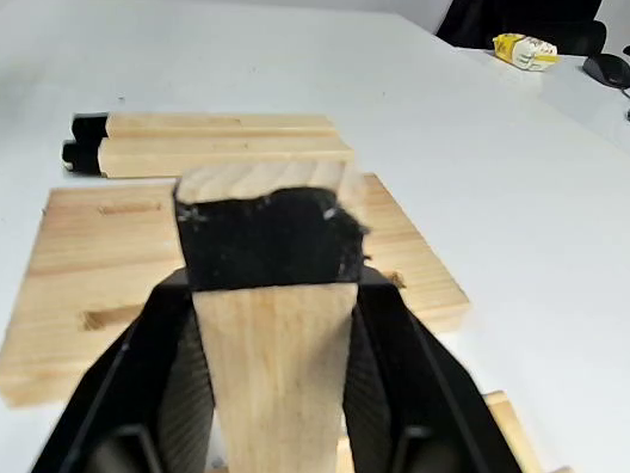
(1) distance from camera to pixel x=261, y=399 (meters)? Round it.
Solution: 0.08 m
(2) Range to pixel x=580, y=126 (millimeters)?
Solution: 511 mm
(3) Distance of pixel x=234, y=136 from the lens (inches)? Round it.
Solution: 13 in
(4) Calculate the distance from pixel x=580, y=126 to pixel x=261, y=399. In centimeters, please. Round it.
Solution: 59 cm
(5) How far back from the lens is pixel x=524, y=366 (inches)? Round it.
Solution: 8 in
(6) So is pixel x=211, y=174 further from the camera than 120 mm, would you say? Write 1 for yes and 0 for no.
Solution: 0
